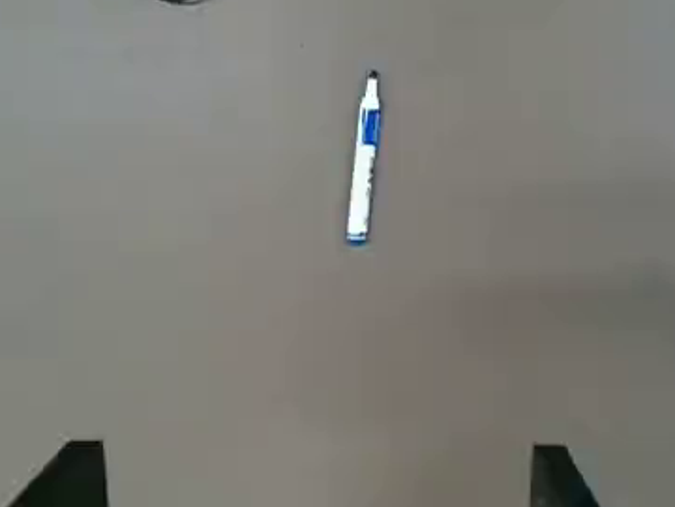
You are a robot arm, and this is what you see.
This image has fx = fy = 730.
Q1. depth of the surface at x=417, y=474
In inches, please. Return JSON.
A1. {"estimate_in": 24.5}

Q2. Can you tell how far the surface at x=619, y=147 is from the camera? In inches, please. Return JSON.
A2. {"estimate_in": 22.1}

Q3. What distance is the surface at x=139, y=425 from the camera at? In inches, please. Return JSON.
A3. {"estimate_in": 24.9}

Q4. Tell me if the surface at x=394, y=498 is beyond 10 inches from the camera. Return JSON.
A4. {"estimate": true}

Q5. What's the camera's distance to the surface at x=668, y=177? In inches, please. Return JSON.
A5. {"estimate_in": 22.2}

